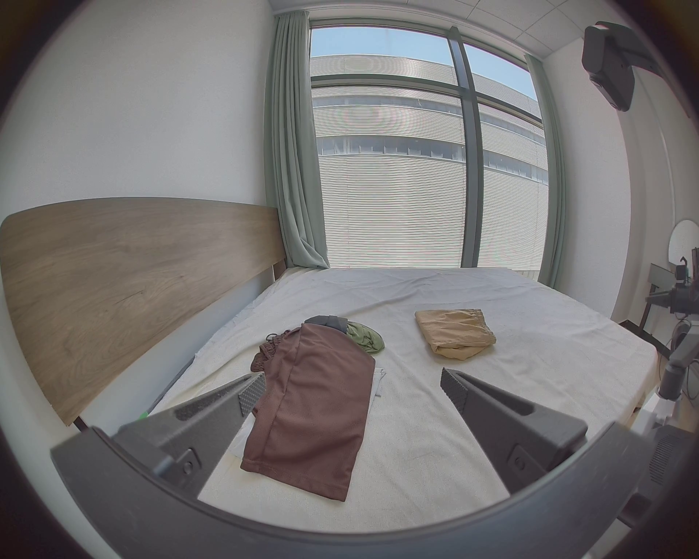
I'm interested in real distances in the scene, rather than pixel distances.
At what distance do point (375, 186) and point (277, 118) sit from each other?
91.5 cm

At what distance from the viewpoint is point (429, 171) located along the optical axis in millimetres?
1377

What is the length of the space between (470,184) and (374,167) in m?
0.857

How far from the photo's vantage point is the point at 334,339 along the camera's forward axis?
1.711 ft

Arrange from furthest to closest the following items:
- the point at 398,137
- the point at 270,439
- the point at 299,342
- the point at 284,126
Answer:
1. the point at 398,137
2. the point at 284,126
3. the point at 299,342
4. the point at 270,439

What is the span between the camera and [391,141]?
129.9cm

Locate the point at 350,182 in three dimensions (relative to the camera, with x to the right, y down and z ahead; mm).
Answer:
(9, -757, 1374)

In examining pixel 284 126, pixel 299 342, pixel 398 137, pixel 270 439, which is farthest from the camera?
pixel 398 137

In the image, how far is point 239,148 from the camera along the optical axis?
0.820 metres

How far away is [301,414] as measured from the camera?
11.56 inches

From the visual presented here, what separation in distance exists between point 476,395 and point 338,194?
1.515 metres

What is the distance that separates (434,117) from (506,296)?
156.1 cm

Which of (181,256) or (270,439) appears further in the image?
(181,256)

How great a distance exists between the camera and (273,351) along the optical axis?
0.469 metres

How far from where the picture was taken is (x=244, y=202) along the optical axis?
919 millimetres

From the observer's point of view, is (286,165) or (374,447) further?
(286,165)

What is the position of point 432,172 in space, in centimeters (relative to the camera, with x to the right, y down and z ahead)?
(69.9, -90.3, 138.1)

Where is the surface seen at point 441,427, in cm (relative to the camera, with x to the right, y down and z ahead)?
(18.2, 29.3, 29.0)

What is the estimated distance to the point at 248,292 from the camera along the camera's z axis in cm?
90.4

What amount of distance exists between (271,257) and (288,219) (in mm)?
300

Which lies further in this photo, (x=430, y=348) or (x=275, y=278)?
(x=275, y=278)

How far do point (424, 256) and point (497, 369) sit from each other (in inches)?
50.10

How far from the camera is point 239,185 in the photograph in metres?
0.857
